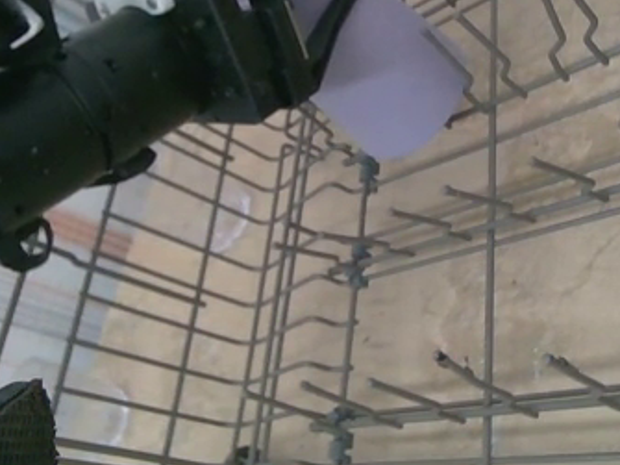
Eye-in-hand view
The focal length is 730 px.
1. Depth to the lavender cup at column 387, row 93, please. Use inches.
15.5in.
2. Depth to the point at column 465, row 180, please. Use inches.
19.1in.
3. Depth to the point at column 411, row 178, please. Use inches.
20.8in.
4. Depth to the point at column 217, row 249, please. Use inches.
27.9in.
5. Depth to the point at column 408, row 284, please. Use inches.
19.4in.
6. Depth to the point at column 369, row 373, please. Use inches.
19.3in.
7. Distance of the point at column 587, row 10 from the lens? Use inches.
17.5in.
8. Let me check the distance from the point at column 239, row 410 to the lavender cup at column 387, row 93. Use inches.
11.6in.
